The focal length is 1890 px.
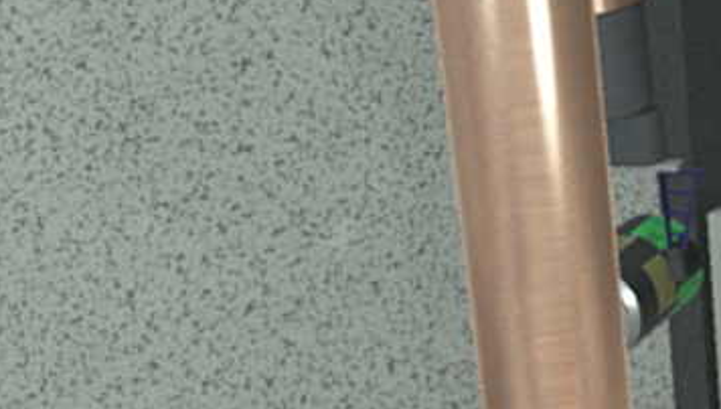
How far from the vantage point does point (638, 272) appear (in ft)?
4.302

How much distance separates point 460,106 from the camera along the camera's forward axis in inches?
35.89

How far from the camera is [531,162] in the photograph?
0.904 m

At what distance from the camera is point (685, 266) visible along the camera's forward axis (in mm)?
1353

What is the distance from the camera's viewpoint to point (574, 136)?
0.906m

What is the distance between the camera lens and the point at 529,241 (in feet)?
3.008

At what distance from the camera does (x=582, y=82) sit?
0.903 m

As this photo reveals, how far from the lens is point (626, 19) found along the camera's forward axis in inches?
49.98

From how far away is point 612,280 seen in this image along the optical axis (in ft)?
3.097
